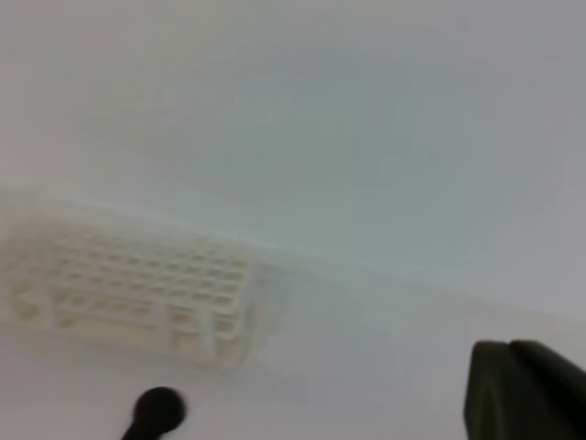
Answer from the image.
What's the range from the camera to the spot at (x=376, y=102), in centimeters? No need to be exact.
~53 centimeters
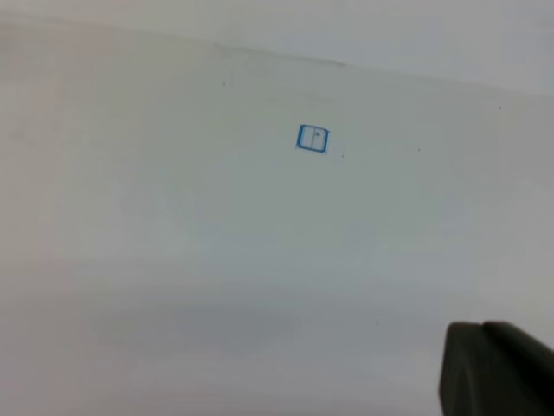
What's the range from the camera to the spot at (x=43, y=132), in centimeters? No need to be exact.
~40 centimeters
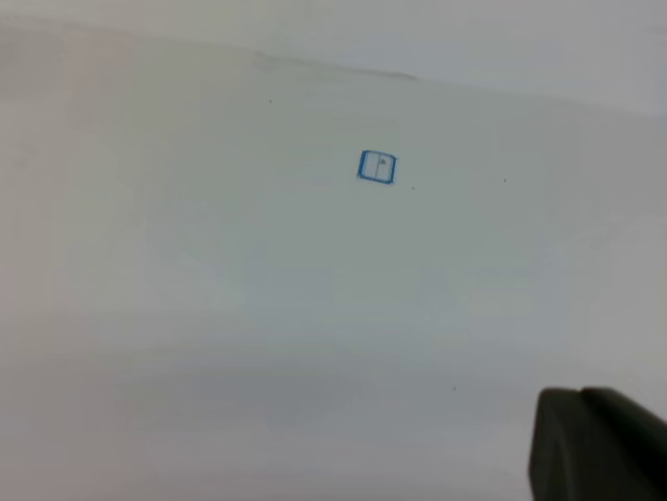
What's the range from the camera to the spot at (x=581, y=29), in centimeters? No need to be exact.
~57 centimeters
